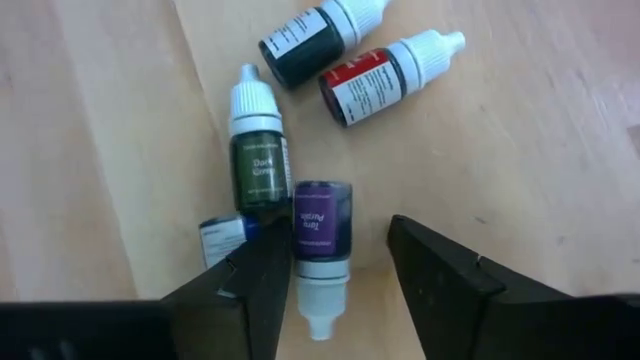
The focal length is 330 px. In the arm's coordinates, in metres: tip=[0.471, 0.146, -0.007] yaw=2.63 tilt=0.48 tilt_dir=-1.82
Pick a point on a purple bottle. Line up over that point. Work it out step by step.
Purple bottle: pixel (320, 225)
Going straight down, the gripper lands at: (350, 234)
Gap right in the image ≈ -0.008 m
Gap up in the image ≈ 0.004 m
Image right, in the arm's axes = (cos(yaw), sin(yaw)) = (cos(2.63), sin(2.63)) = (-0.872, 0.490)
Image up, in the arm's axes = (-sin(yaw), cos(yaw)) = (-0.490, -0.872)
Move = gap right * image right + gap up * image up = -0.008 * (-0.872, 0.490) + 0.004 * (-0.490, -0.872) = (0.005, -0.007) m
Target = tip + move = (0.471, 0.146) + (0.005, -0.007) = (0.476, 0.139) m
Length of the move = sqrt(0.005^2 + (-0.007)^2) = 0.009 m
Lined up already (within 0.02 m)? 0.009 < 0.02, so yes
